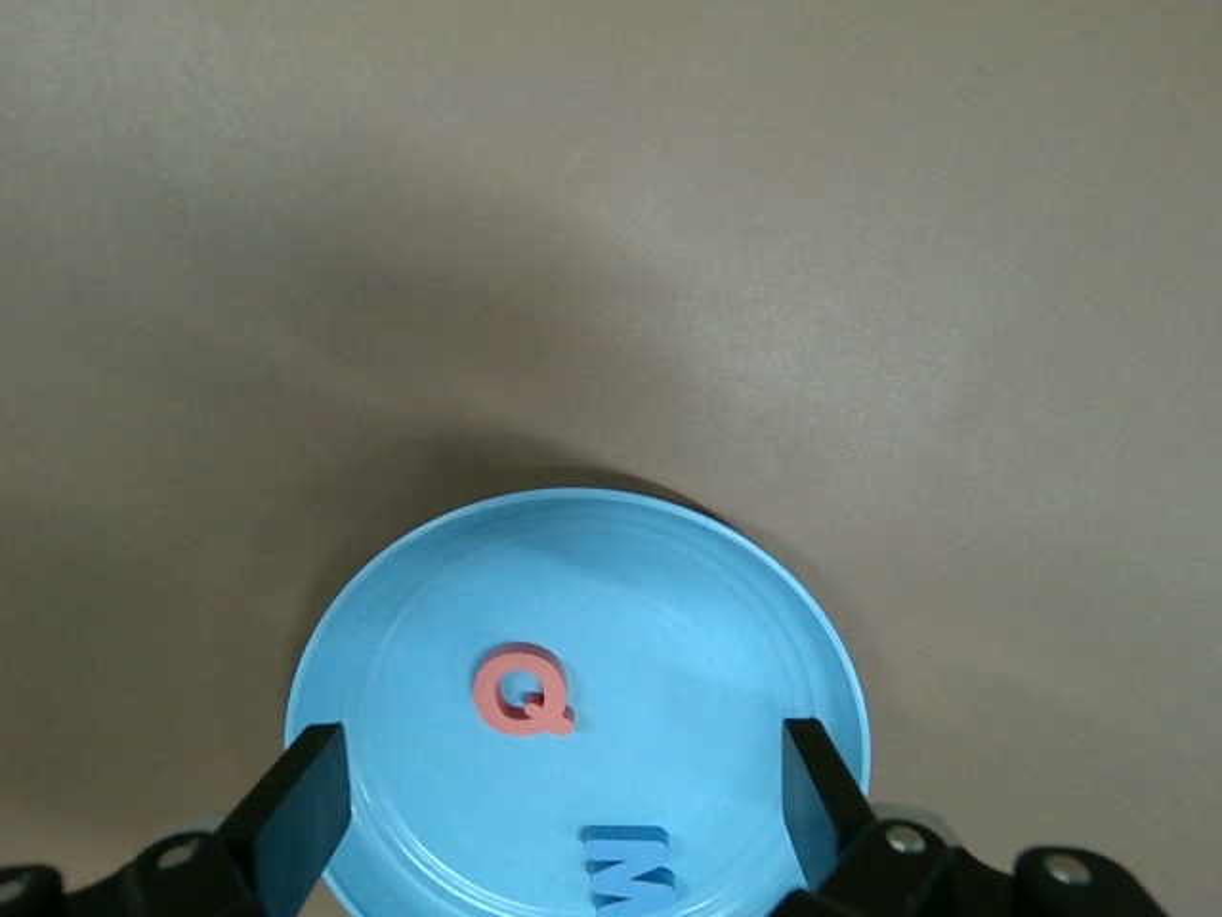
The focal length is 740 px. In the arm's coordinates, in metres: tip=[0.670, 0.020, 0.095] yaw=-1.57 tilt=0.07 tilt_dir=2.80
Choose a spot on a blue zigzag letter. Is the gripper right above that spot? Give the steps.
Blue zigzag letter: at (631, 868)
Spot straight below the gripper: (587, 585)
Gap right in the picture ~ 0.015 m
Gap up in the picture ~ -0.108 m
Picture right, in the arm's axes = (cos(yaw), sin(yaw)) = (cos(-1.57), sin(-1.57)) = (0.001, -1.000)
Picture up, in the arm's axes = (-sin(yaw), cos(yaw)) = (1.000, 0.001)
Move = gap right * picture right + gap up * picture up = 0.015 * (0.001, -1.000) + (-0.108) * (1.000, 0.001) = (-0.108, -0.015) m
Target = tip + move = (0.670, 0.020) + (-0.108, -0.015) = (0.562, 0.005) m
Distance to move = sqrt((-0.108)**2 + (-0.015)**2) = 0.109 m
Lined up (within 0.02 m)? 0.109 >= 0.02, so no
